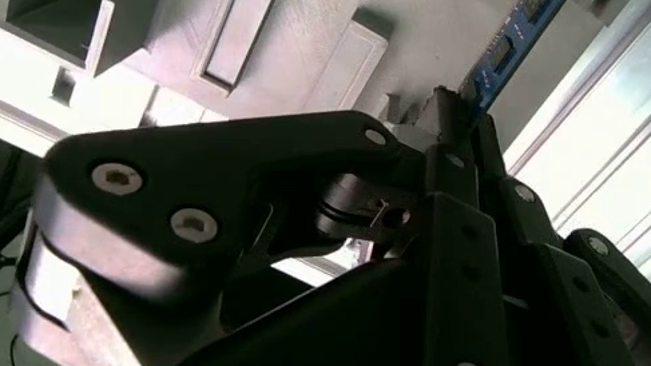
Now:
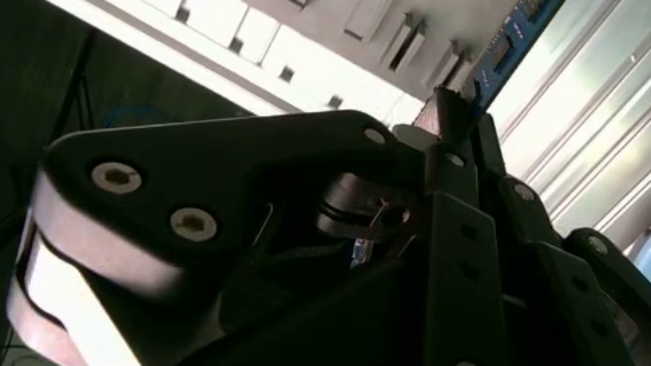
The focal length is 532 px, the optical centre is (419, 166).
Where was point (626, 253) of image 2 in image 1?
out of view
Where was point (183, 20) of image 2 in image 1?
[64, 97]
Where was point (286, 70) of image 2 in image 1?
hidden
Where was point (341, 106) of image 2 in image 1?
hidden
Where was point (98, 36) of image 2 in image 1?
hidden
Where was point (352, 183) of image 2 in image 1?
moved
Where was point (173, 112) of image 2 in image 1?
hidden
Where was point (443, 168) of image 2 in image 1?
on the gripper
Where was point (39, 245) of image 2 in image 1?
on the gripper
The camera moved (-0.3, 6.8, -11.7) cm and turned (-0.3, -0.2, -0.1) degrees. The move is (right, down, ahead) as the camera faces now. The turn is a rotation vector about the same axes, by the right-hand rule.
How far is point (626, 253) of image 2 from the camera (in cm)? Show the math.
Same point in image 1: out of view, so can't triangulate
Depth by eye ≈ 45.1 cm
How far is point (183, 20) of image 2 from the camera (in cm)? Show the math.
Same point in image 1: (64, 97)
Lens distortion: small
Corrected for the turn = (64, 97) rotated by (0.3, 0.2, 0.1) degrees = (67, 94)
Shift in x = 67 − 183 = -116 px
Pixels from centre = 67 − 419 = -352 px
Depth = (focal length × move right − pixels from centre × move ahead) / shift = (532 × (-0.3) − (-352) × (-11.7)) / (-116) = (-159.6 − 4118.4) / (-116) = -4278 / (-116) = 36.9 cm
